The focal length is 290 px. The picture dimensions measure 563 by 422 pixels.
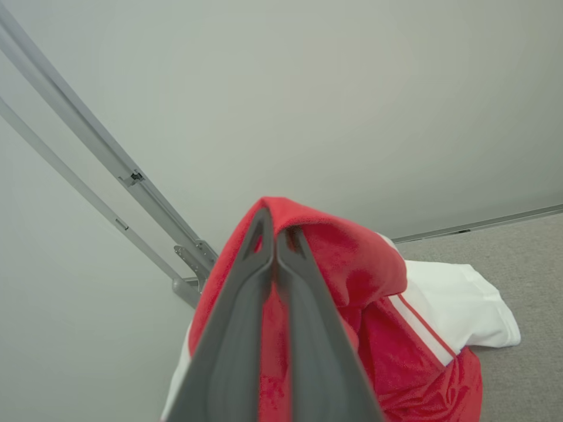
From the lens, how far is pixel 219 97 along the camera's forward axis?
1.641ft

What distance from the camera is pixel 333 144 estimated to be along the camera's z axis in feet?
1.825

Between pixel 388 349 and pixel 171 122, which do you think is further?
pixel 171 122

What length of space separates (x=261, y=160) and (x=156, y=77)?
0.806 feet

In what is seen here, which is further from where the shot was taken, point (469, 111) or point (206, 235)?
point (206, 235)

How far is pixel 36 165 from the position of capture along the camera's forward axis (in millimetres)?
452

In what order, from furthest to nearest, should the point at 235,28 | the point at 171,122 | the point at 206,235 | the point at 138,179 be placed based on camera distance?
the point at 206,235 → the point at 138,179 → the point at 171,122 → the point at 235,28

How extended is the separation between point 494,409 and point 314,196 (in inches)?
18.49

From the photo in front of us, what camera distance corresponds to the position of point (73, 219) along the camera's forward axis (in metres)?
0.490

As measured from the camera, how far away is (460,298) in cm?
25.6

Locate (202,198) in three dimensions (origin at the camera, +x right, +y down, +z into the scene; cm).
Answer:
(-18.8, -2.9, 66.3)

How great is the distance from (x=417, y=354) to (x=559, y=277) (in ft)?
0.551

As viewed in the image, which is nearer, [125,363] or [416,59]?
[416,59]

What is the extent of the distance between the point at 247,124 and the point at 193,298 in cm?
45.3

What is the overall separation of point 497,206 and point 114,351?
30.07 inches

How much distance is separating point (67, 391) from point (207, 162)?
45.1cm

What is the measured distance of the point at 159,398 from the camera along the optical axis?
1.767 ft

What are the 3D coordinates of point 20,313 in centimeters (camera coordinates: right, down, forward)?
(-36.4, 14.4, 36.6)

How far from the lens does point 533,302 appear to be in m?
0.263

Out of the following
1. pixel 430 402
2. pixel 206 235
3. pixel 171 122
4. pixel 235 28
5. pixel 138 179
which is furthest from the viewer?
pixel 206 235

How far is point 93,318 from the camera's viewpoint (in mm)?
467

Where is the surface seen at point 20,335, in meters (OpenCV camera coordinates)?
(-0.355, 0.171, 0.358)

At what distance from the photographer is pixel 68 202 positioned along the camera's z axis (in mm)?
492
